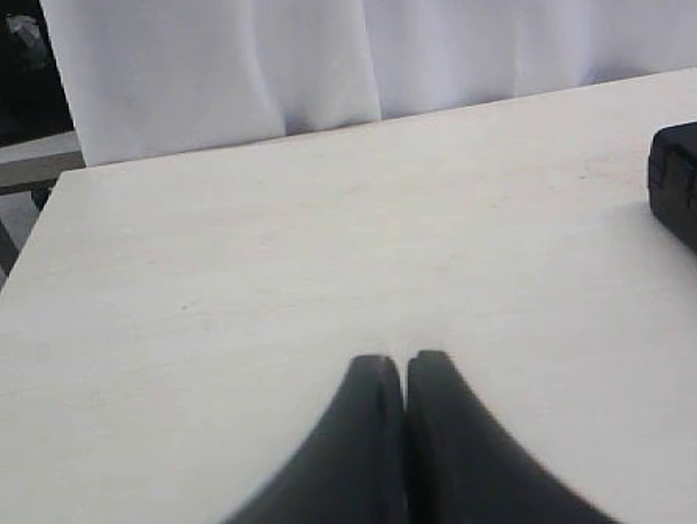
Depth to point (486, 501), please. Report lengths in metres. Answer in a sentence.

The estimated depth of point (486, 501) from the camera is 0.074 metres.

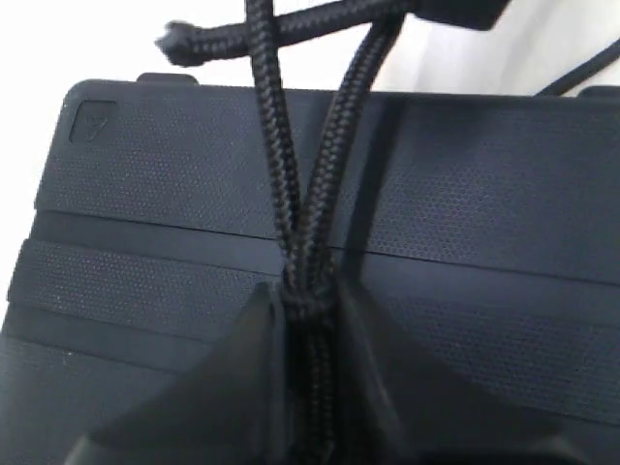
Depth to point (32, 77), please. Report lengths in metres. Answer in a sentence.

The estimated depth of point (32, 77) from the camera is 0.293 metres.

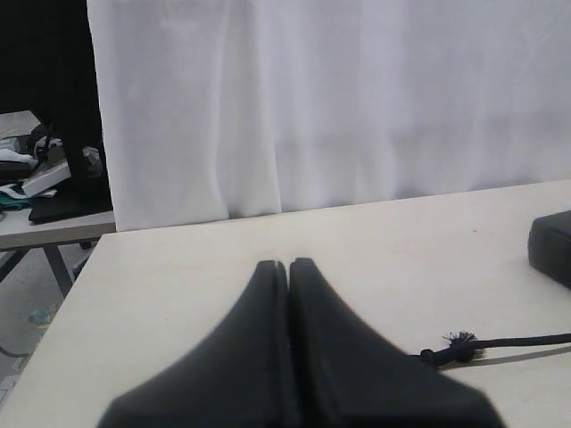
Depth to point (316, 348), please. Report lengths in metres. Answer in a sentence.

The estimated depth of point (316, 348) from the camera is 0.072 metres.

